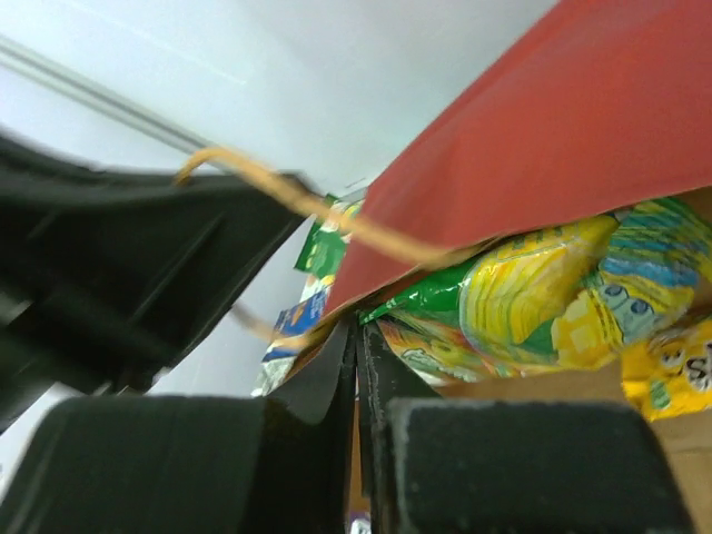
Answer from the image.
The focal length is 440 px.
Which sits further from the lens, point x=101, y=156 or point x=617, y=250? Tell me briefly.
The more distant is point x=101, y=156.
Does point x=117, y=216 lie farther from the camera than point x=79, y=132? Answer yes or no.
No
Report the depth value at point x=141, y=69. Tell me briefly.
Close to 22.3 inches.
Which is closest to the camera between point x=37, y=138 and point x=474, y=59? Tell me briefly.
I'd say point x=474, y=59.
